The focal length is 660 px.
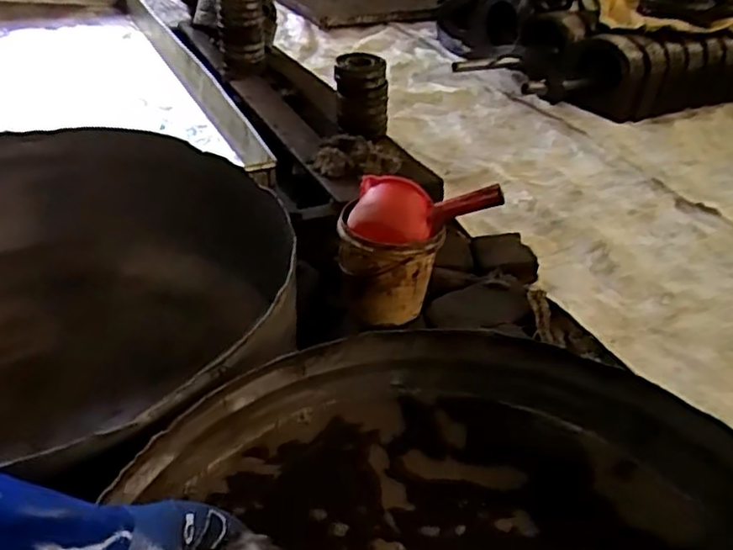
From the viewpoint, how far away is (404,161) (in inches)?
57.17

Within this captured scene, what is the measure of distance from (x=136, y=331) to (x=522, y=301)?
0.68 meters

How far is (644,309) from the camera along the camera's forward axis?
1.30 metres

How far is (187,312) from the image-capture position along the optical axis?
0.96m

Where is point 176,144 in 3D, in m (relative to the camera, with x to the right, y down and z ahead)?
(-0.273, -0.188, 0.949)

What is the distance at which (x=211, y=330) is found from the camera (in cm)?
94.2

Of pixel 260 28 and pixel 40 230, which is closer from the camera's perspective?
pixel 40 230

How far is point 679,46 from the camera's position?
1.99 meters

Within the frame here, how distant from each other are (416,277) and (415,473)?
0.52 metres

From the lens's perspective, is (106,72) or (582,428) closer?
(582,428)

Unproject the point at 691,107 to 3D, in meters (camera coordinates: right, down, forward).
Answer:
(1.060, -0.547, 2.156)

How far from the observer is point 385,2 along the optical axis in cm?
269.6

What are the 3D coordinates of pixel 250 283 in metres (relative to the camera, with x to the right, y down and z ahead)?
(-0.168, 0.013, 0.955)

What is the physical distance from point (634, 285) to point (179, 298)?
0.91 m

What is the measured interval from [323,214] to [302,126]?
16.71 inches

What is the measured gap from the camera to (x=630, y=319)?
127.6cm

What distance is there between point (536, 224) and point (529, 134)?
49.8cm

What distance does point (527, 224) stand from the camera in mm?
1488

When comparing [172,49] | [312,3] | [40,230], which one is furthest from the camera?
[312,3]

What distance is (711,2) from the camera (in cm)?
207.7

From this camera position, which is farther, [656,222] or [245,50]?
[245,50]

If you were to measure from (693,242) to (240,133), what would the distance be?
1033 millimetres

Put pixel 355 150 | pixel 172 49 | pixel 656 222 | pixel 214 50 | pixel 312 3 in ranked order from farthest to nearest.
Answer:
pixel 312 3 → pixel 214 50 → pixel 172 49 → pixel 656 222 → pixel 355 150
